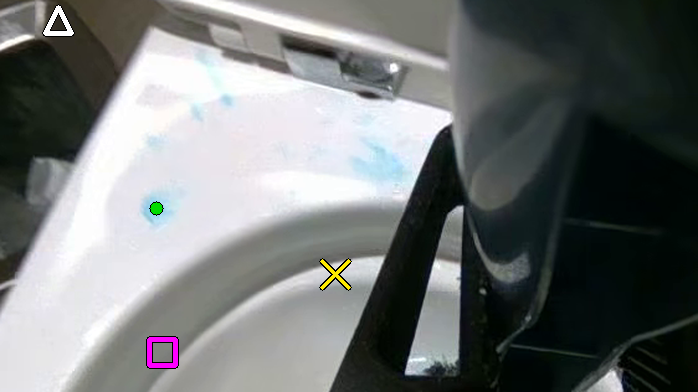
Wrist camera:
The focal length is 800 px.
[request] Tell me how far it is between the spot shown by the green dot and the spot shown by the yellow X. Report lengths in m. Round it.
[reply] 0.10 metres
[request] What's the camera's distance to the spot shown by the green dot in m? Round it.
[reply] 0.41 metres
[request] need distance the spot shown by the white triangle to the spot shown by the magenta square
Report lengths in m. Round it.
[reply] 0.33 metres
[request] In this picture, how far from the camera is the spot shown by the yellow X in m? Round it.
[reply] 0.45 metres
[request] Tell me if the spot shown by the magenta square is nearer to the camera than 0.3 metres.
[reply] no
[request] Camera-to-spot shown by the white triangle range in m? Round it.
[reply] 0.64 metres
